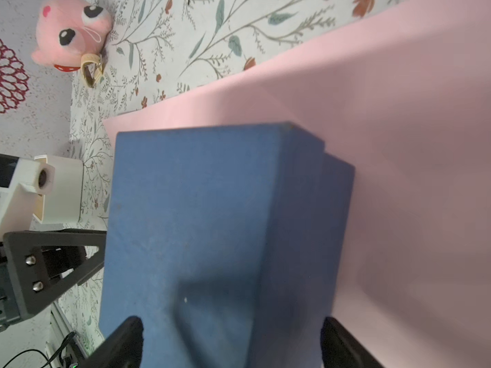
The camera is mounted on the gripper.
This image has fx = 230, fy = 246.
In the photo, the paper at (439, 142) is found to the right of the gripper.
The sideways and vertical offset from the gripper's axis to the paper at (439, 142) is 91 mm right and 63 mm up.
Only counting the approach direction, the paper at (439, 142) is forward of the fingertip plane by 37 mm.
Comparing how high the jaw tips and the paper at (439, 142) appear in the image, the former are lower.
